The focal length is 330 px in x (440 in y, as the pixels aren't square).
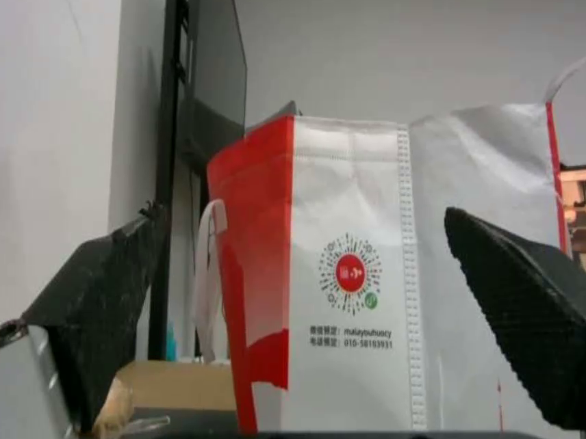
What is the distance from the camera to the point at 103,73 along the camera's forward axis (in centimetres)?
85.0

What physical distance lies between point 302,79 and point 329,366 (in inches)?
114.56

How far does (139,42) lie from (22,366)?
1075mm

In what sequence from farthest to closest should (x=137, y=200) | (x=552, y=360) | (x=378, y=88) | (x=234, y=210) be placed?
(x=378, y=88) > (x=137, y=200) > (x=234, y=210) > (x=552, y=360)

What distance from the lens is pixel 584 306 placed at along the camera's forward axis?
0.258 ft

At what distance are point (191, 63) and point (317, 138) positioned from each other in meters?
0.637

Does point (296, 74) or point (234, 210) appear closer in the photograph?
point (234, 210)

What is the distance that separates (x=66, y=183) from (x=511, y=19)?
3.610 metres

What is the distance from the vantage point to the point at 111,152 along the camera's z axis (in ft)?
2.750

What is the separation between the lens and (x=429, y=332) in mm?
240

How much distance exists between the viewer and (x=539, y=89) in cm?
292.6

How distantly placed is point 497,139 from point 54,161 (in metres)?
0.970

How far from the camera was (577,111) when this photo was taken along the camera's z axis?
2952mm

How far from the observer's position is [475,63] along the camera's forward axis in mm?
2989

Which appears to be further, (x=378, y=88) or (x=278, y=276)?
(x=378, y=88)

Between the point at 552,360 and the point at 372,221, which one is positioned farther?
the point at 372,221

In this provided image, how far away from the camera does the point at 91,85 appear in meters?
0.847

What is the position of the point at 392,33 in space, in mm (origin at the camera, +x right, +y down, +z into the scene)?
(892, -1258, 3006)

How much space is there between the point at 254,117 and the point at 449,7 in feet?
6.339

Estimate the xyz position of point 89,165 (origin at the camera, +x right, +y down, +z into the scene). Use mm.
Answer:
(-529, -106, 834)

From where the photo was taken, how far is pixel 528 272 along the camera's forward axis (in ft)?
0.297

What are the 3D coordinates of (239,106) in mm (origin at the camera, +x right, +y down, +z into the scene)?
(-256, -400, 1549)

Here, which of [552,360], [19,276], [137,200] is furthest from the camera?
[137,200]
